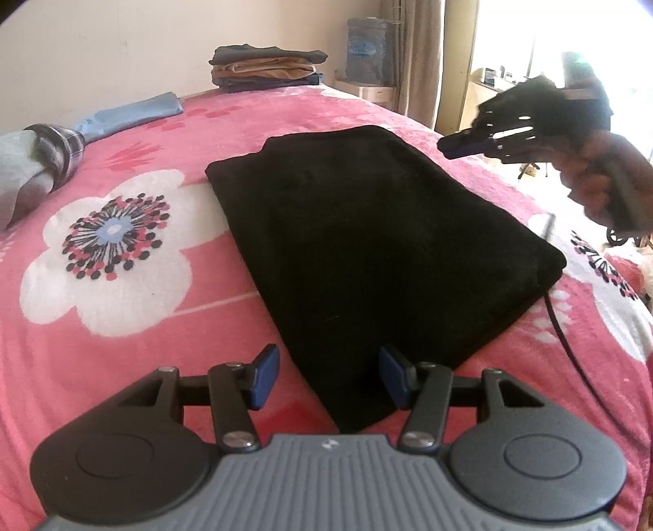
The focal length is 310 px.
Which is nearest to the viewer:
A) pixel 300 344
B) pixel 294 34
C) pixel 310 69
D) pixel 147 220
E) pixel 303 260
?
pixel 300 344

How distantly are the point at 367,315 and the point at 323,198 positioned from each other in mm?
115

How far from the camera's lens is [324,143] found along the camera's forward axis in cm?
31.2

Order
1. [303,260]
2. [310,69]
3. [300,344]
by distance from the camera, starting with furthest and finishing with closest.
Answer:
[310,69] → [303,260] → [300,344]

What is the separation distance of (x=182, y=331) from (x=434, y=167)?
0.282m

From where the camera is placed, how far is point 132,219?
0.255 metres

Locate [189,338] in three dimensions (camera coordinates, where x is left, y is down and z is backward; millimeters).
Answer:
(86, 36, -175)

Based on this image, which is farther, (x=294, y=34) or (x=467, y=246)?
(x=294, y=34)

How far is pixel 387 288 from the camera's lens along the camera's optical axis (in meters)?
0.187

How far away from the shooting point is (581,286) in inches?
8.16

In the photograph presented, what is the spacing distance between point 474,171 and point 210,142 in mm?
359

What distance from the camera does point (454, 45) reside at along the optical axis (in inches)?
48.08

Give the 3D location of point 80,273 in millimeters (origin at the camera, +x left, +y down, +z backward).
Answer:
(217, -7, -203)

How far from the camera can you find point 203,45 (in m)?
1.060

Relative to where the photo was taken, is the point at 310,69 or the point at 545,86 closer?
the point at 545,86

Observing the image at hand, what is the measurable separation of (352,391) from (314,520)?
0.111 m

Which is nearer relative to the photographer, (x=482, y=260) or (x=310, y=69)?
(x=482, y=260)

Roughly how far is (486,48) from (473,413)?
6.541 ft

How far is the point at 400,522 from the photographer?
0.038 m

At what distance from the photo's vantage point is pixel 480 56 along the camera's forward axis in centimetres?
125.5

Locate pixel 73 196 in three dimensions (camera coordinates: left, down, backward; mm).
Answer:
(344, -114, -293)

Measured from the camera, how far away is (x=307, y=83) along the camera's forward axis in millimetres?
631

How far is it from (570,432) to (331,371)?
0.395ft
